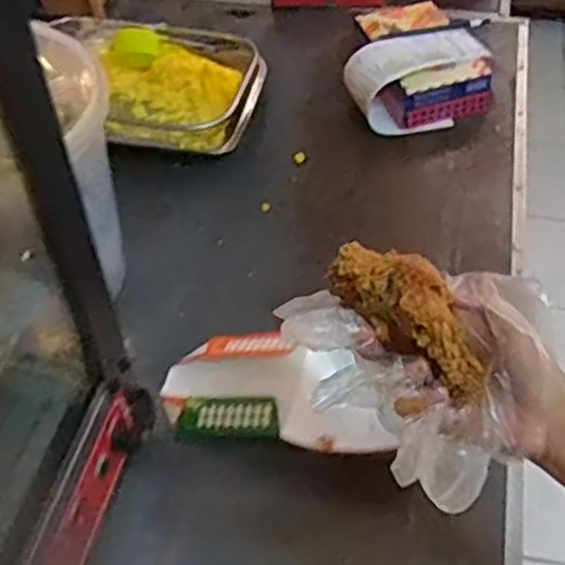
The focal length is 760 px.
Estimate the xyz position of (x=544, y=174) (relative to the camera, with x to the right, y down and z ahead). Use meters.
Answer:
(0.695, -0.285, 1.971)

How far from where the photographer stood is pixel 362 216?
82.0 cm

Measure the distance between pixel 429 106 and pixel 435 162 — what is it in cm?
7.6

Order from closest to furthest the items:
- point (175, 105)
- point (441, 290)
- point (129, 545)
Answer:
point (441, 290)
point (129, 545)
point (175, 105)

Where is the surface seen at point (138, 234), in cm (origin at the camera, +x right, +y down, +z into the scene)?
(-15.6, -5.2, 82.4)

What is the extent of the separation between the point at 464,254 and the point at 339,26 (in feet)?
1.605

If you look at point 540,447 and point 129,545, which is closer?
point 540,447

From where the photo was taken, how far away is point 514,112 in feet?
3.025

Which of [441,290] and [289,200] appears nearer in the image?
[441,290]

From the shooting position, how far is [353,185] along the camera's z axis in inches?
33.79

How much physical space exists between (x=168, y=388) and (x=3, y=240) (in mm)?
226

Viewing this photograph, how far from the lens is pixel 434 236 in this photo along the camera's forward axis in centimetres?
78.5

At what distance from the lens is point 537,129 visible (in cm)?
202.4

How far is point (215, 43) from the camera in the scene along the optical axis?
0.964 m

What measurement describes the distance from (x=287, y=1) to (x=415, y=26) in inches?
9.99

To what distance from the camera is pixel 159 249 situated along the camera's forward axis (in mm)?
806

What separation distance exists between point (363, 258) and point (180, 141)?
480 mm

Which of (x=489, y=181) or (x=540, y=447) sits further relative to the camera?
(x=489, y=181)

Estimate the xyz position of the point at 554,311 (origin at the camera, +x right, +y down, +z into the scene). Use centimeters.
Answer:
(60.4, 6.5, 165.9)

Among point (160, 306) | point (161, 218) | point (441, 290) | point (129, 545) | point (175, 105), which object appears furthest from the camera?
point (175, 105)

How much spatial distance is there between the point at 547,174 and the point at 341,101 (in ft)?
3.895

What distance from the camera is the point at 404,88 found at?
879 mm

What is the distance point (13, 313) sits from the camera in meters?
0.519
